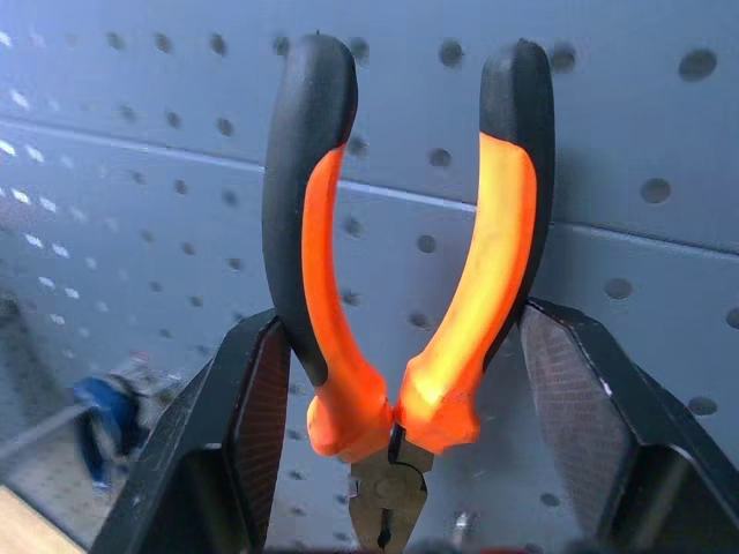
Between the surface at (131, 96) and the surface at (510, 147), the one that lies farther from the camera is the surface at (131, 96).
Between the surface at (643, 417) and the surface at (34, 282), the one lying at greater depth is the surface at (34, 282).
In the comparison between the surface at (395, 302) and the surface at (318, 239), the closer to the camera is the surface at (318, 239).
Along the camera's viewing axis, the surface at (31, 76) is one hundred ninety-three millimetres out.
